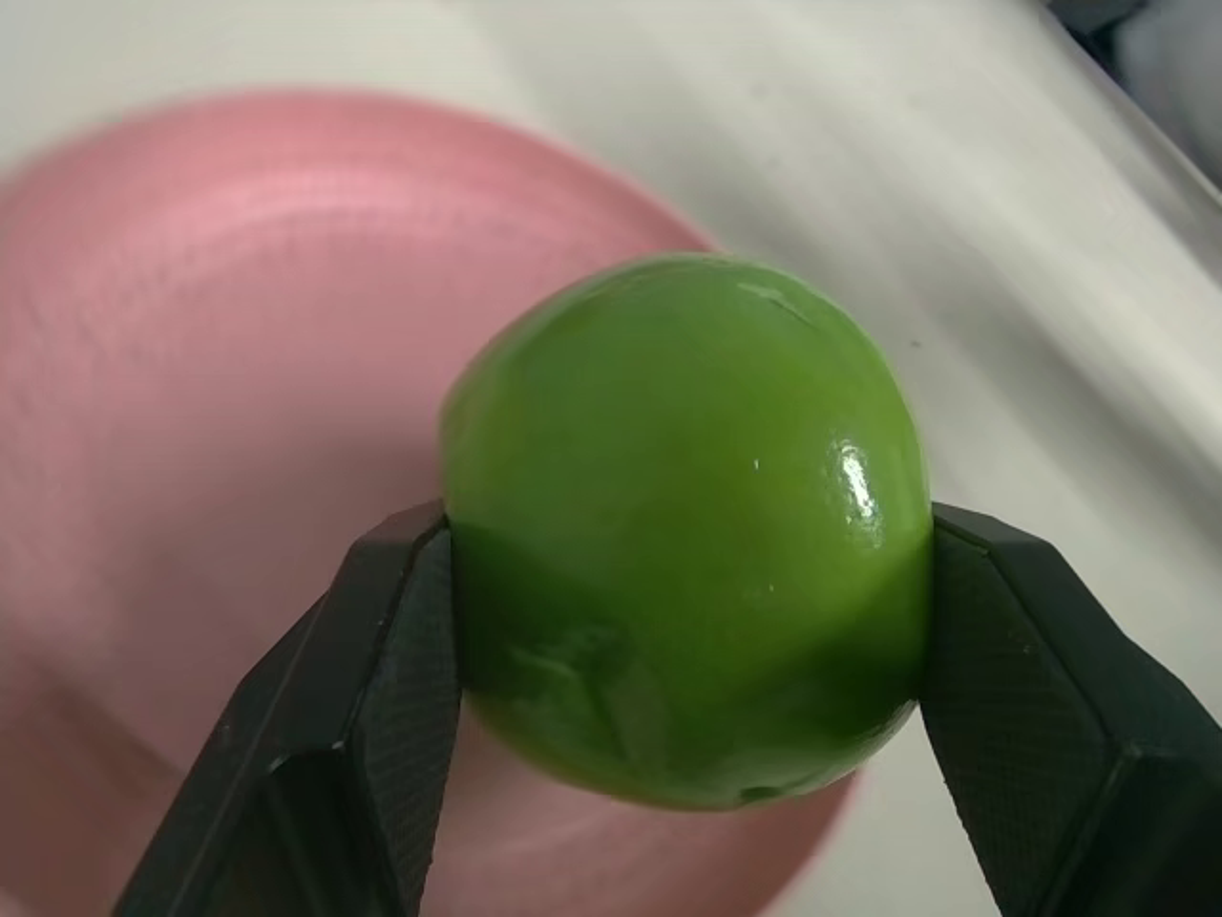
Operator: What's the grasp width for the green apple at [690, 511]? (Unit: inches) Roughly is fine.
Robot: It measures about 2 inches.
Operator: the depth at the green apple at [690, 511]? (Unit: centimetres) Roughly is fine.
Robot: It's roughly 8 centimetres from the lens.
